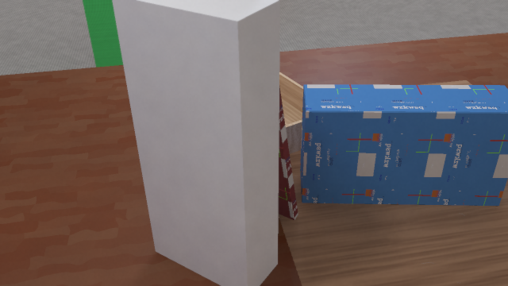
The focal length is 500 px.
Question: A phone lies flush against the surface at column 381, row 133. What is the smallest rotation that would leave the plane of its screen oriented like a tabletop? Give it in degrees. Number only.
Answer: 90

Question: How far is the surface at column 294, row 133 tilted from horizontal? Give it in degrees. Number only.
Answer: 90

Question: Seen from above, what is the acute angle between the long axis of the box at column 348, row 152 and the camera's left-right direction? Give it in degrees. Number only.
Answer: 3

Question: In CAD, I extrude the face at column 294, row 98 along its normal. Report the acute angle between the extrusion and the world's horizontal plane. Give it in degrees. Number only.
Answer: 0

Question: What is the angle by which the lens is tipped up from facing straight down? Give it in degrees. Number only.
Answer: 57

